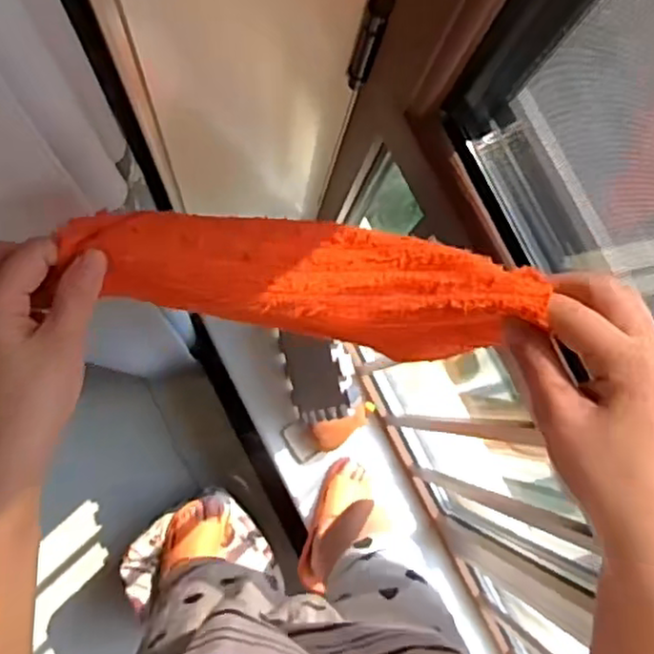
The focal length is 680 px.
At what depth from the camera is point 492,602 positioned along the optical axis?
4.652 feet

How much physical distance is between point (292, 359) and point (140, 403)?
55.8 centimetres

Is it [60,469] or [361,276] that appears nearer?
[361,276]

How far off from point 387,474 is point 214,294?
1102 millimetres

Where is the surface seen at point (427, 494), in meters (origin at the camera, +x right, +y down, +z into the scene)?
(0.211, 0.350, 1.428)

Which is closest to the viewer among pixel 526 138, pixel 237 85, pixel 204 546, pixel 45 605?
pixel 526 138

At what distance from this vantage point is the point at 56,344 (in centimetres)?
35.5

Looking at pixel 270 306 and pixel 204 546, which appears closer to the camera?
pixel 270 306

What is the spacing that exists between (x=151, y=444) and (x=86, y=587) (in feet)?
1.288

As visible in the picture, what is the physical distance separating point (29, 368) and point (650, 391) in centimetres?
29.9

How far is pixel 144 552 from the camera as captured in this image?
4.651 feet

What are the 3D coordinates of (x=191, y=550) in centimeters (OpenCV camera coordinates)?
(-27.6, 45.5, 138.8)

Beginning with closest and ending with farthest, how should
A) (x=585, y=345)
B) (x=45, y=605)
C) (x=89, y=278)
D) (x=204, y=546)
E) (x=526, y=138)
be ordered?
(x=585, y=345), (x=89, y=278), (x=526, y=138), (x=204, y=546), (x=45, y=605)

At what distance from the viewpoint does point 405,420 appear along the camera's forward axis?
4.634 ft

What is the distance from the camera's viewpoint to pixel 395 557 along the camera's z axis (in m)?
1.392

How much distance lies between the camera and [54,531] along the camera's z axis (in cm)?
165.6

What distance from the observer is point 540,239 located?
54.2 centimetres

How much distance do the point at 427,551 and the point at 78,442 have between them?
882 mm

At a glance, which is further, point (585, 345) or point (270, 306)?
point (270, 306)

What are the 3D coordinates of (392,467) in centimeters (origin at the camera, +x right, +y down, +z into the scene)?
(13.6, 29.2, 141.6)

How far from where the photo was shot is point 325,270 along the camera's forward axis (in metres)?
0.384

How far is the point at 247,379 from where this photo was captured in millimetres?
1407

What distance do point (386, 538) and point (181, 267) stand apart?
114.1 cm
